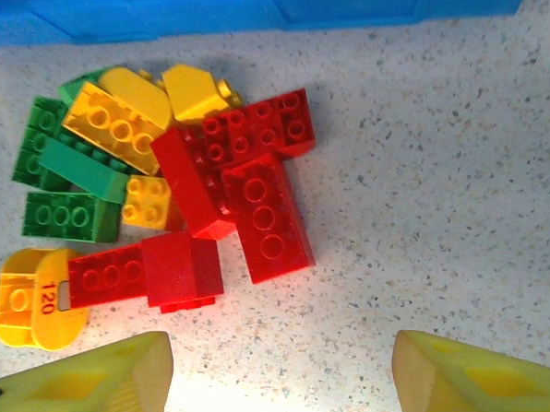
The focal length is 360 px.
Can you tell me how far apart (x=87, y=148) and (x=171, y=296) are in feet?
0.37

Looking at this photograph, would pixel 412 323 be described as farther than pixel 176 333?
No

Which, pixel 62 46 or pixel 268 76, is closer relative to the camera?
pixel 268 76

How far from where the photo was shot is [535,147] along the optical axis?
0.17 meters

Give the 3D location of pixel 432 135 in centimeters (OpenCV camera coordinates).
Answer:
(8.3, -3.8, 19.1)

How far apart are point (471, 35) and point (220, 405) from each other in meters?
0.25

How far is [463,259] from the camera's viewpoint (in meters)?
0.18

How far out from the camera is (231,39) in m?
0.24

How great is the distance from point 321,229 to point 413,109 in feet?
0.27

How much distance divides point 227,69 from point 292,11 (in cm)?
6.6

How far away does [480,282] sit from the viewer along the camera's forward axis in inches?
6.85

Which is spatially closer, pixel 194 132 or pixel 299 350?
pixel 299 350

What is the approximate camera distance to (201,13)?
19.5 cm

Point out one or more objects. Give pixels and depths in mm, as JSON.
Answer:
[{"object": "long red brick", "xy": [267, 217], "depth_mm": 191}]

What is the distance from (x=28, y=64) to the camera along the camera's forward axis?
11.77 inches

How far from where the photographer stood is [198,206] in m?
0.19

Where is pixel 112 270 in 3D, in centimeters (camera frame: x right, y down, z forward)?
(-10.0, 4.0, 21.9)

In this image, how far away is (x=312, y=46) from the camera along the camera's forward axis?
22.0 cm
